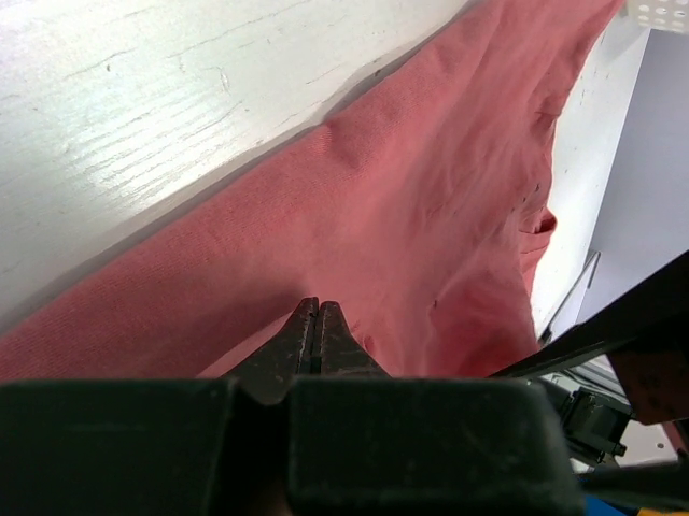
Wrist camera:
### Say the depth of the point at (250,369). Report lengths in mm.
85 millimetres

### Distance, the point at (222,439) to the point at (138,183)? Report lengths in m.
0.084 metres

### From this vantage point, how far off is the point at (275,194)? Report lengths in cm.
13.0 centimetres

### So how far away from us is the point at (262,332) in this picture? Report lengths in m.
0.151 metres

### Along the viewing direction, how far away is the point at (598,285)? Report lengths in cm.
75.7 centimetres

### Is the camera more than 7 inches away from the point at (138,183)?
no

